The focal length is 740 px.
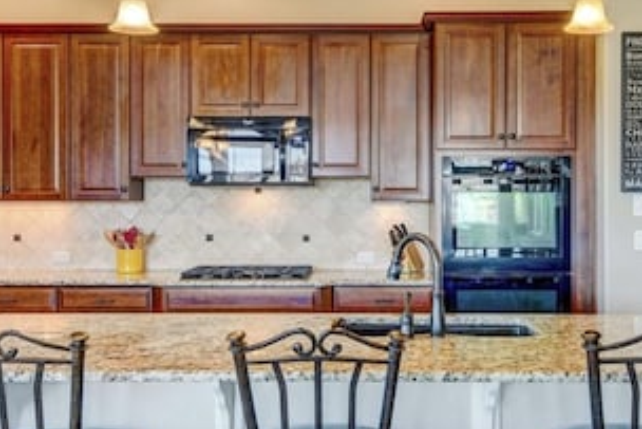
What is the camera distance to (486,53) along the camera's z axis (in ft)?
14.2

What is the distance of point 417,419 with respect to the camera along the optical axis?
2397mm

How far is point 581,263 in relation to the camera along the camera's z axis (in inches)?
166

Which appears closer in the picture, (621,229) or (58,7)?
(621,229)

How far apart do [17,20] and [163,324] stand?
314 cm

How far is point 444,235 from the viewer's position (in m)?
4.30

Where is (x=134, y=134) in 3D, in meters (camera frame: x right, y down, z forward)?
(-1.16, -0.50, 4.71)

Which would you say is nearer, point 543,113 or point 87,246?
point 543,113

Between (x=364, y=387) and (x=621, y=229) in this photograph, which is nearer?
(x=364, y=387)

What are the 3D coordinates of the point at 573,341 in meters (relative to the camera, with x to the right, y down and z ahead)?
(0.85, 0.43, 2.47)

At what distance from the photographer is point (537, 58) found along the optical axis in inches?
169

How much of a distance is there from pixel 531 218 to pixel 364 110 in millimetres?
1212

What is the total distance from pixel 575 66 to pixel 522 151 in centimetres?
59

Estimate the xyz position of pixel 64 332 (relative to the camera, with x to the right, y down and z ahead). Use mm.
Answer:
(-885, 408, 2650)

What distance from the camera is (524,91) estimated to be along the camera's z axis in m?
4.29

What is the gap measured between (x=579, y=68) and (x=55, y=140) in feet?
10.6

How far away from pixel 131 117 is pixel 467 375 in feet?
10.7

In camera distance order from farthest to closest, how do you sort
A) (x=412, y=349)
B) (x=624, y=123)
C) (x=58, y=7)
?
1. (x=58, y=7)
2. (x=624, y=123)
3. (x=412, y=349)

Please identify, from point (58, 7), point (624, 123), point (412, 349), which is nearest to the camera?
point (412, 349)

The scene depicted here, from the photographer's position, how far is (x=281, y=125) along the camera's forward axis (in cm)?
462

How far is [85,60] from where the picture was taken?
4.72m

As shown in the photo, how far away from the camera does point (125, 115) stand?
186 inches

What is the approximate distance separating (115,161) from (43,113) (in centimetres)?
54
